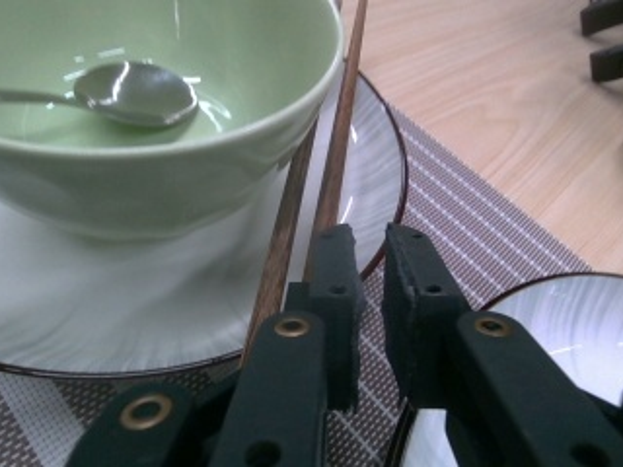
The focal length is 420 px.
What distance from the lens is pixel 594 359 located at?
0.14m

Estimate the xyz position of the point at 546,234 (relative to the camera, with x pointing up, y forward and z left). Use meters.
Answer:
(-0.001, 0.203, -0.116)

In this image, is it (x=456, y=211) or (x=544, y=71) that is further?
(x=544, y=71)

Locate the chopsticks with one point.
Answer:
(337, 146)

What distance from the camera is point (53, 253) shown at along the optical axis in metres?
0.15

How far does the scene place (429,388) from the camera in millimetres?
76

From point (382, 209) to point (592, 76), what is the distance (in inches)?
10.41

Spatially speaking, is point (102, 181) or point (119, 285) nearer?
point (102, 181)

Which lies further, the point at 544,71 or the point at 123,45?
the point at 544,71

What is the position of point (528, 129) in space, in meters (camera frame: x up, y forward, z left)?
(0.064, 0.254, -0.134)

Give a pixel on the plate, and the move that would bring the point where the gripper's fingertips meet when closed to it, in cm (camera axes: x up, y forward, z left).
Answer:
[34, 300], offset (-1.4, 2.2, 10.1)

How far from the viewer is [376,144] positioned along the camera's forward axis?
0.17 metres

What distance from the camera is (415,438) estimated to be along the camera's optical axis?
0.281ft

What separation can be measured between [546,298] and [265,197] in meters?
0.11

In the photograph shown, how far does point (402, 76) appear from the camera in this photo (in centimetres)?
25.7

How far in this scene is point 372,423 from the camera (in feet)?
0.44

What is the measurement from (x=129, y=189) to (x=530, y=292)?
11.6 cm

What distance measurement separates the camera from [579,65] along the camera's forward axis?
1.059ft

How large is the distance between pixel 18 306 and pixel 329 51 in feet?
0.40
